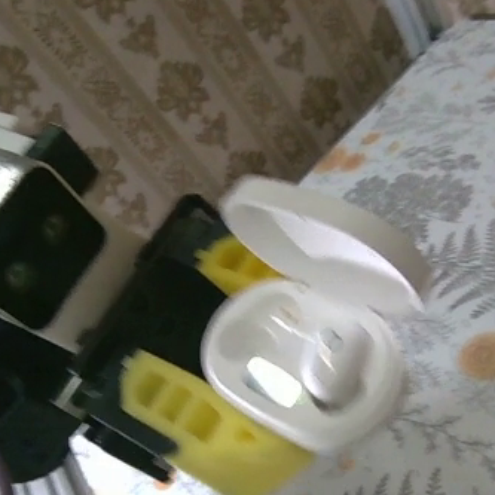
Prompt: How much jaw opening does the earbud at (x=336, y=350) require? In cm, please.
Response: 1.6 centimeters.

